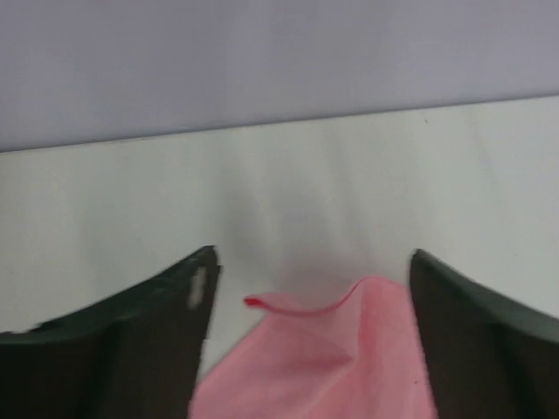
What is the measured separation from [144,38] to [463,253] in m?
0.230

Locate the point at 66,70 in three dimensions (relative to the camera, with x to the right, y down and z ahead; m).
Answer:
(-0.092, -0.061, 0.170)

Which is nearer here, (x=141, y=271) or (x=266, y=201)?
(x=141, y=271)

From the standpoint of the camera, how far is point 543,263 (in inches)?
10.45

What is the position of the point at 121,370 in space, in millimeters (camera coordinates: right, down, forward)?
(-32, 33, 79)

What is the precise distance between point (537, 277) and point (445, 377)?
0.214 metres

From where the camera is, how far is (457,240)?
25.5cm

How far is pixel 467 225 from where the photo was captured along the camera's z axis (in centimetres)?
25.9

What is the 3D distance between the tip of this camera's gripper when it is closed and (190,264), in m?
0.047

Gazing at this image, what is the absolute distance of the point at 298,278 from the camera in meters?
0.229

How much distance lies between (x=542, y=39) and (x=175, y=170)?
23.8cm

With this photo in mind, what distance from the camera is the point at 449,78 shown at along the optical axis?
0.239 metres

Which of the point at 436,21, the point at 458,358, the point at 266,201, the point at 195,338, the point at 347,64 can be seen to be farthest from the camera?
the point at 266,201

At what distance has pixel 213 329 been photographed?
0.702ft

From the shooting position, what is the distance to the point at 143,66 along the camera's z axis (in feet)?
0.583

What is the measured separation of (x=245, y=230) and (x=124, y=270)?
2.74 inches

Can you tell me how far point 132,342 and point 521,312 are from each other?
3.39 inches

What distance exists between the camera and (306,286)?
0.749 feet

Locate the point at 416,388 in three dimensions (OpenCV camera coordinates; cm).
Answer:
(8.5, 11.2, 22.8)

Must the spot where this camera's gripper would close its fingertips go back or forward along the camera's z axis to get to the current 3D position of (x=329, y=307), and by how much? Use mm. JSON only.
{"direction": "forward", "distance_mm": 80}

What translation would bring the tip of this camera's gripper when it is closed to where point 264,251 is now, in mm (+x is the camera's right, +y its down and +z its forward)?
(-21, 6, 80)

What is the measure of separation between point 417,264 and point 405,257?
0.120 m

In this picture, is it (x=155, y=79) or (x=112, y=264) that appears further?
(x=112, y=264)

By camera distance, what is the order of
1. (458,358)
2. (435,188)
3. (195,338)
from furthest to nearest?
(435,188)
(195,338)
(458,358)

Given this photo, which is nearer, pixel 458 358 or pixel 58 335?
pixel 58 335

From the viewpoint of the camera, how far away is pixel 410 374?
229 mm

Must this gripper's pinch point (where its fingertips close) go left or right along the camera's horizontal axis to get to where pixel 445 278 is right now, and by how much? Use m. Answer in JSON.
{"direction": "right", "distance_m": 0.036}
